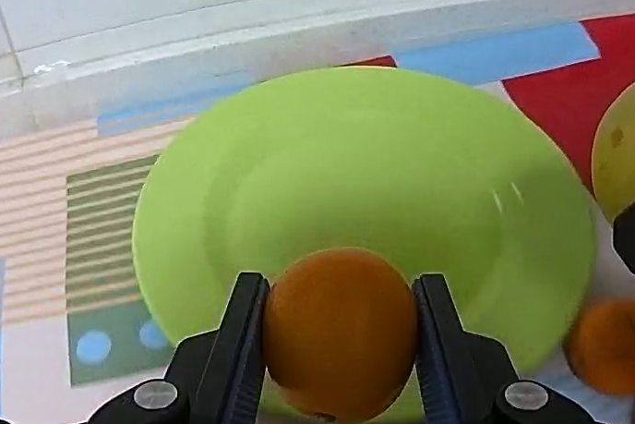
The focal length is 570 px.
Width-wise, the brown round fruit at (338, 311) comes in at 0.028 metres.
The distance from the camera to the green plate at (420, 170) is 0.297 metres.
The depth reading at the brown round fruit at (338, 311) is 0.096 metres.
